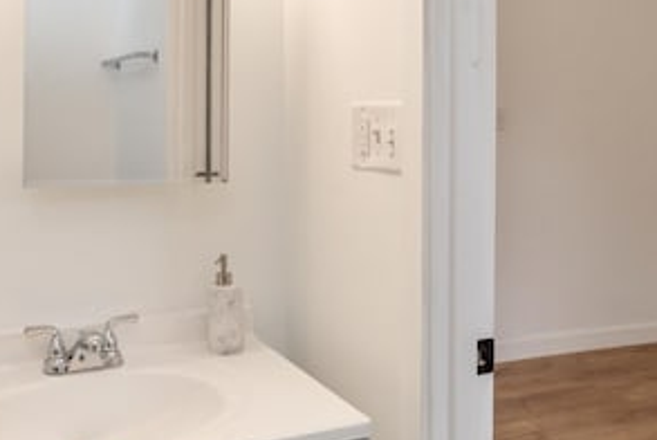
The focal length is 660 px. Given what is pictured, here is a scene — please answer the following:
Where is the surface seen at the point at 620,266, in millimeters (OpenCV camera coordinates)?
(1483, 216, 3879)

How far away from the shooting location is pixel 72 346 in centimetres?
126

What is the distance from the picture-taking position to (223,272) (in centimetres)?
140

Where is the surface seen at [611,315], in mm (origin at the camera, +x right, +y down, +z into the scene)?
(1433, 476, 3893)

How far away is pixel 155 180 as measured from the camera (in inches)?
52.8

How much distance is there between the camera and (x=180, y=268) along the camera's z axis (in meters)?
1.43

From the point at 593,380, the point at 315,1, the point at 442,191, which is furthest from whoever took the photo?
the point at 593,380

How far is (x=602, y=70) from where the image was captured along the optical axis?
369cm

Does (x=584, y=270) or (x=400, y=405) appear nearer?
(x=400, y=405)

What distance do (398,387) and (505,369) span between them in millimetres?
2441

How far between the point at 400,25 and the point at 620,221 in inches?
121

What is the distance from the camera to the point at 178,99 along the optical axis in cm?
136

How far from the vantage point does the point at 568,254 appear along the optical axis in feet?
12.1

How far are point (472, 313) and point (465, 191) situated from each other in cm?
20

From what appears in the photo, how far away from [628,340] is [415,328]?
318cm

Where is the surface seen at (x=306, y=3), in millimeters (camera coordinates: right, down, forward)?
(-53, -473, 1407)

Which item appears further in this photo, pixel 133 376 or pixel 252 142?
pixel 252 142

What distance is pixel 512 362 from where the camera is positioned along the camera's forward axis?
3586 mm

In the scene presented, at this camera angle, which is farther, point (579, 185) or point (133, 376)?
point (579, 185)

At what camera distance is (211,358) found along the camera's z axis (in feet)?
4.52

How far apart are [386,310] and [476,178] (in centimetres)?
28

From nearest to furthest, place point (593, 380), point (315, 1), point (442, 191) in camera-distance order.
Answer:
point (442, 191), point (315, 1), point (593, 380)

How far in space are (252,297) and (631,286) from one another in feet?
9.76
